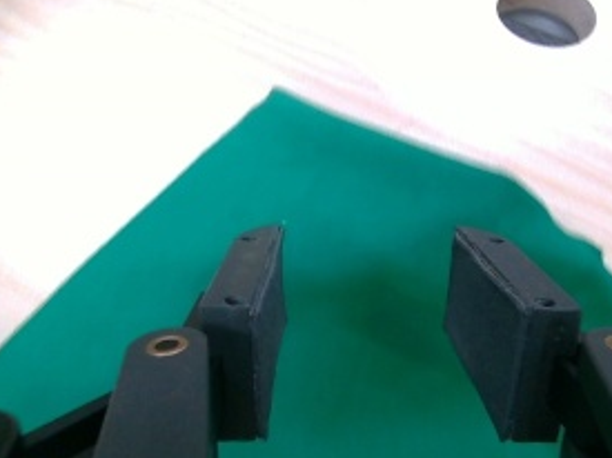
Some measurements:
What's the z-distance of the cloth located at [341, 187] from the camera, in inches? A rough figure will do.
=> 8
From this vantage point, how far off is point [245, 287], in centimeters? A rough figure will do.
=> 8
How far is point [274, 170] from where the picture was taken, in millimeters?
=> 207
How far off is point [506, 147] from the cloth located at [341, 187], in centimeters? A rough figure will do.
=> 8
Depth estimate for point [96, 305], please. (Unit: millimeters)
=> 184
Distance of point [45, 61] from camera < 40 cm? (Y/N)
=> Y
